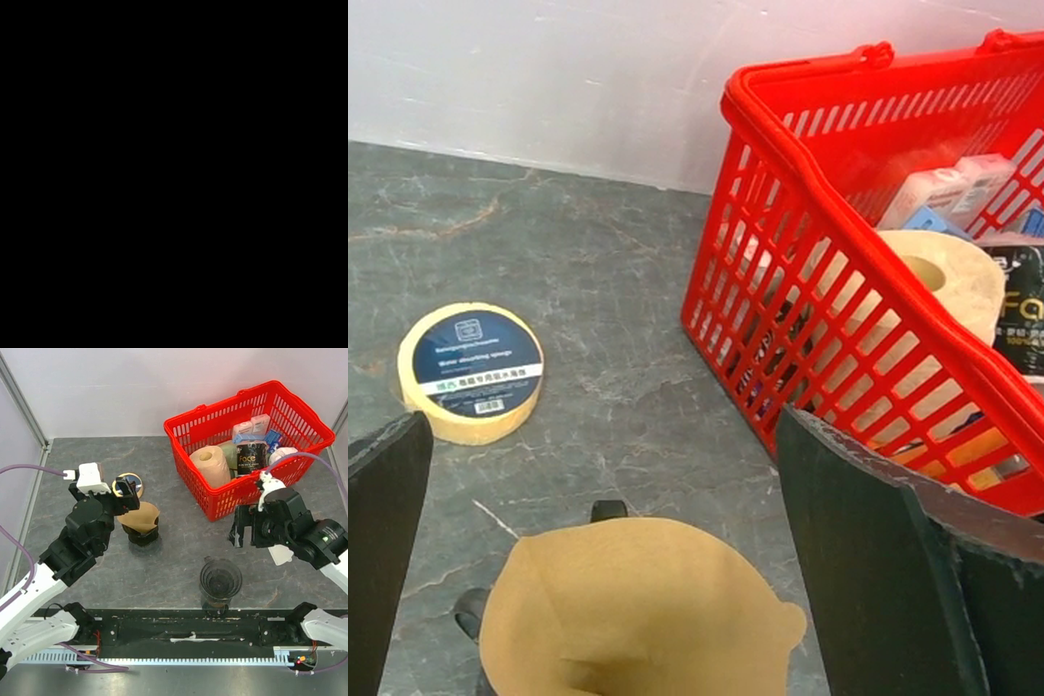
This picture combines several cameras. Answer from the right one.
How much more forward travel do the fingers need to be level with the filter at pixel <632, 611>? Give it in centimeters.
0.5
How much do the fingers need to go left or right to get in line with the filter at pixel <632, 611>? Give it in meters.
0.011 right
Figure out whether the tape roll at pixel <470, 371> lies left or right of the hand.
left
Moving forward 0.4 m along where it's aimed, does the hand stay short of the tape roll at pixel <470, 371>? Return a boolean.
false
